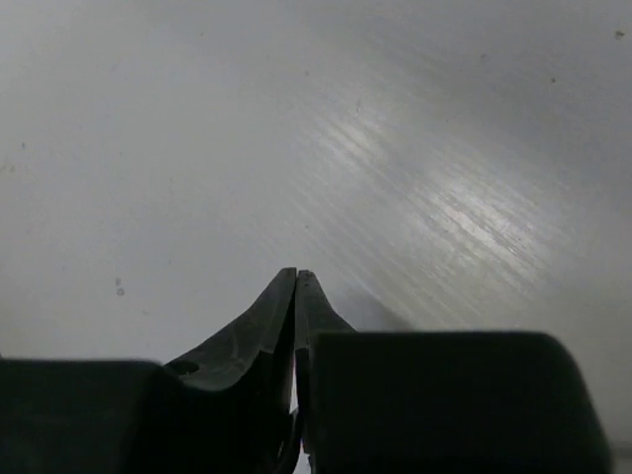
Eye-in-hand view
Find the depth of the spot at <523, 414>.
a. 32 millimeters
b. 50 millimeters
a.
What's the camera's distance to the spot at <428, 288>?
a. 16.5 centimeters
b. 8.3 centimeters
a.
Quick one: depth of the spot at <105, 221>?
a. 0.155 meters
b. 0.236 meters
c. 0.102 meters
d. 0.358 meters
b.
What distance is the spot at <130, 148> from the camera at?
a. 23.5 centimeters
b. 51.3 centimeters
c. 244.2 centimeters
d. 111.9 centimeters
a.
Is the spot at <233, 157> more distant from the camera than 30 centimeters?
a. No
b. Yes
a.
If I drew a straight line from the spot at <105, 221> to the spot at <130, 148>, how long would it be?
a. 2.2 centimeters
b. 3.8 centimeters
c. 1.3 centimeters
b.
